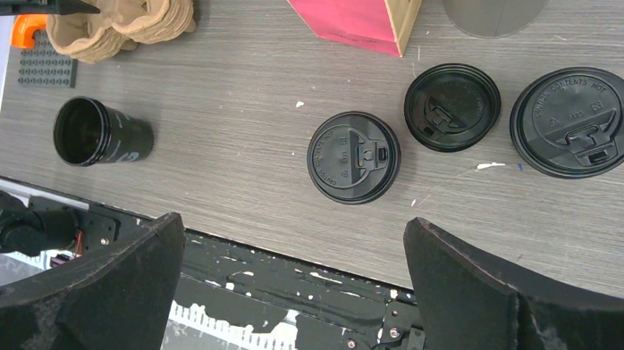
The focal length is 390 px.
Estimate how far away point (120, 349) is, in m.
0.097
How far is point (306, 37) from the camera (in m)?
0.492
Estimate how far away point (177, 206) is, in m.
0.553
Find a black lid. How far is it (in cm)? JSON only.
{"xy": [354, 146], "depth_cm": 36.1}
